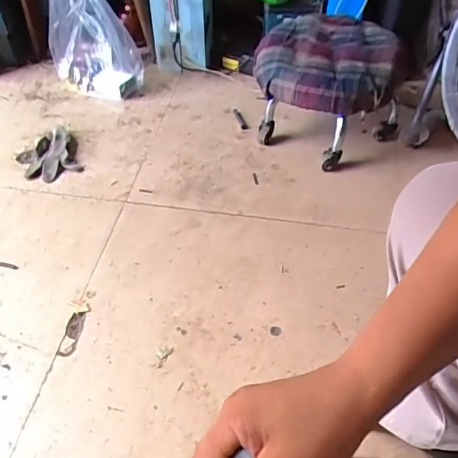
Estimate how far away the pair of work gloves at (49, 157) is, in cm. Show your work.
Edges: (16, 160), (72, 138)
Physical span ≈ 14.4 cm
Apparent span = √((72 - 16)² + (160 - 138)²) = 60 px
Focal length ≈ 480 px
Distance = focal length × physical span / apparent span = 480 × 14.4 / 60 = 115.2 cm
